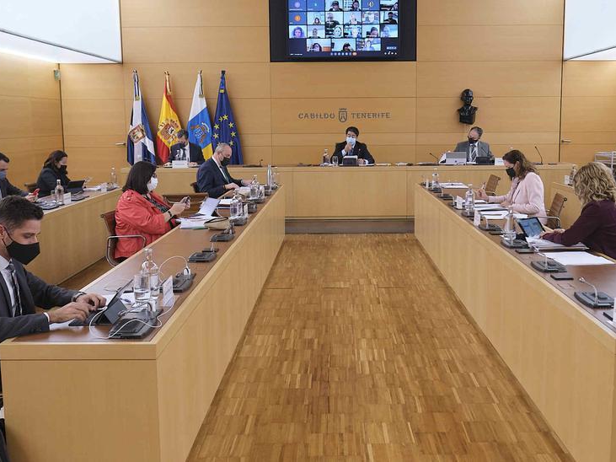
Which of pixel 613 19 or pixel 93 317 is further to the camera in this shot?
pixel 613 19

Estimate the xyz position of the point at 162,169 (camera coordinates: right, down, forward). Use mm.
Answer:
(-2105, -898, 10400)

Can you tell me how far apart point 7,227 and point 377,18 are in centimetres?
900

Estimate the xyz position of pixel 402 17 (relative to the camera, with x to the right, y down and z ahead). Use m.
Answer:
(1.53, -3.45, 11.33)

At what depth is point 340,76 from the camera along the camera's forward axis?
38.2 ft

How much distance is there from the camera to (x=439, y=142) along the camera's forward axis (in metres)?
11.8

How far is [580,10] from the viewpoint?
36.0 feet

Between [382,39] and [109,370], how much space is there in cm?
940

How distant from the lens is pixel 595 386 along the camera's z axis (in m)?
2.83

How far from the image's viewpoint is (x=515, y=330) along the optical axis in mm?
4169

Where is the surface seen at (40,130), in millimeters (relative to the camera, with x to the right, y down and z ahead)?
(-4231, -1595, 11479)

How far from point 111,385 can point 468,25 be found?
10123 millimetres

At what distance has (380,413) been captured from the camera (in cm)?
399

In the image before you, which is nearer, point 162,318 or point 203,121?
point 162,318

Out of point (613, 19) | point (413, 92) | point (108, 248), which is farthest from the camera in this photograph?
point (413, 92)

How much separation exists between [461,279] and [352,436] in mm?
2722

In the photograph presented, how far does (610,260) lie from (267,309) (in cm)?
308

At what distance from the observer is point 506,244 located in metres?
4.60

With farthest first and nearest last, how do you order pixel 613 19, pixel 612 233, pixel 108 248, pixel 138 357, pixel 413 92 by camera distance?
1. pixel 413 92
2. pixel 613 19
3. pixel 108 248
4. pixel 612 233
5. pixel 138 357

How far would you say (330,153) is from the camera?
11882mm

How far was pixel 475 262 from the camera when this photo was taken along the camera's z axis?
5387 mm

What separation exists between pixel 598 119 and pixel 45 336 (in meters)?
11.0

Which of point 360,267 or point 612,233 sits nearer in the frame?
point 612,233
